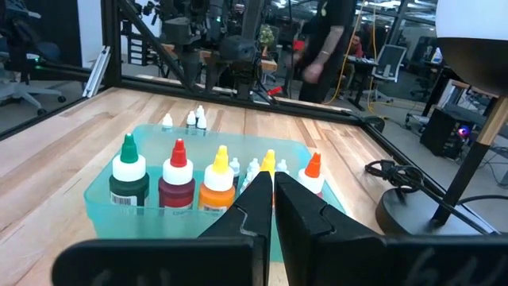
Question: If the camera had to face the teal bin seen at 122,222 squarely, which way would it rotate, left or right?
1: left
2: right
Answer: 1

Question: Where should a robot be, left or right of the teal bin seen at 122,222, to pull it away from the side edge of the picture it's nearest?
1: left
2: right
Answer: 2

Question: Is the claim 'the small bottle seen at 129,179 is not on the right side of the photo' correct?
1: yes
2: no
Answer: 1

